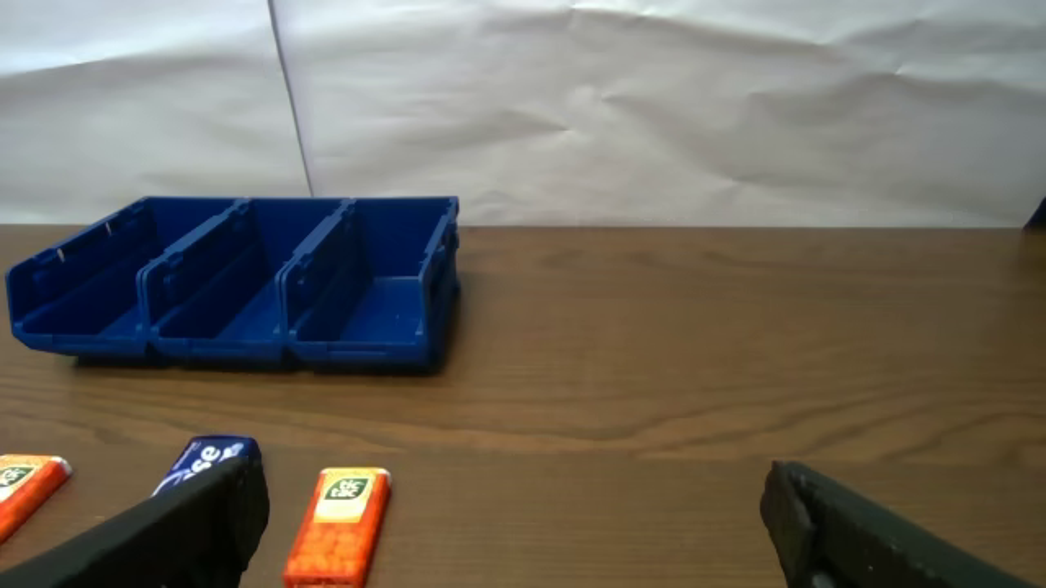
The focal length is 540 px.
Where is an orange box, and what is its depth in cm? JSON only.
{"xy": [332, 552], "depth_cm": 25.1}
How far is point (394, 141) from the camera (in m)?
0.557
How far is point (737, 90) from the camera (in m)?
0.518
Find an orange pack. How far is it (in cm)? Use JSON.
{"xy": [35, 474], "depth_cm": 29.5}
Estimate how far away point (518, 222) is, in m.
0.600
